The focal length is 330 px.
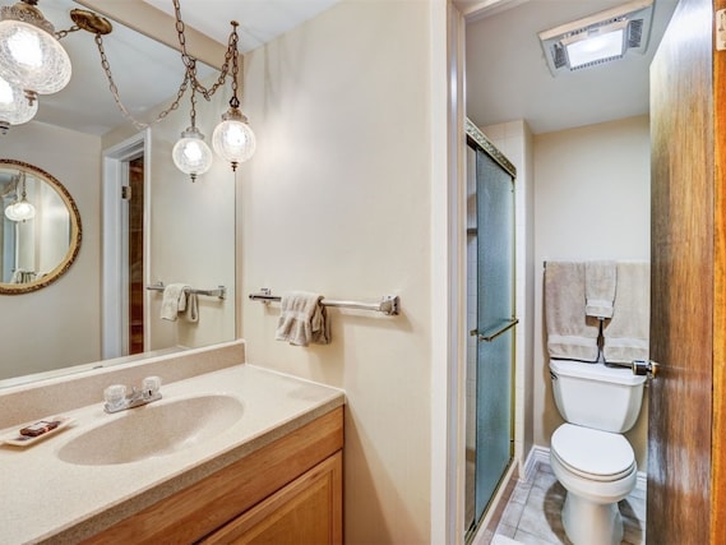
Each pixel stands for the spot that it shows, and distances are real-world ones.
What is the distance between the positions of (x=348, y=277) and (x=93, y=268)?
91 centimetres

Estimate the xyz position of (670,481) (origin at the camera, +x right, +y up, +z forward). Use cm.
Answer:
(87, -59, 90)

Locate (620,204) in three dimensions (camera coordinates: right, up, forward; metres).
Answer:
(1.64, 0.43, 2.03)

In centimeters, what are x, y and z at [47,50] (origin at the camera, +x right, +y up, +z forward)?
(-79, 56, 87)

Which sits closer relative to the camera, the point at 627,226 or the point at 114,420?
the point at 114,420

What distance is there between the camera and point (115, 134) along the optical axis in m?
1.26

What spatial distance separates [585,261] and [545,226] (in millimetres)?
347

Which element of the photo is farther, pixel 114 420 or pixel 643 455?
pixel 643 455

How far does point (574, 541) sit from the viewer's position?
154 cm

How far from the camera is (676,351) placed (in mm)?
863

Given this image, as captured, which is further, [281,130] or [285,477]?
[281,130]

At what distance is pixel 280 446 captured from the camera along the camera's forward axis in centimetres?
99

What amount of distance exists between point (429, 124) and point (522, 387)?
1.76 m

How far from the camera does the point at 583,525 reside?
1.51 metres

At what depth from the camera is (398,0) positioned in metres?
1.09

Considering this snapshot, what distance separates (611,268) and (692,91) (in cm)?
146

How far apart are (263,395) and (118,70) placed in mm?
1303

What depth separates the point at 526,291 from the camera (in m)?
2.08

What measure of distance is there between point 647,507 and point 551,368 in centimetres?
95

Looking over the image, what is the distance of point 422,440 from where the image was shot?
3.46 ft

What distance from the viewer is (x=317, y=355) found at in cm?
131

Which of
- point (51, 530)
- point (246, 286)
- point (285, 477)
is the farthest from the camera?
point (246, 286)

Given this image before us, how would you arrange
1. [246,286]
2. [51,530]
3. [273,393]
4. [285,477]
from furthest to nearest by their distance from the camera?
[246,286], [273,393], [285,477], [51,530]
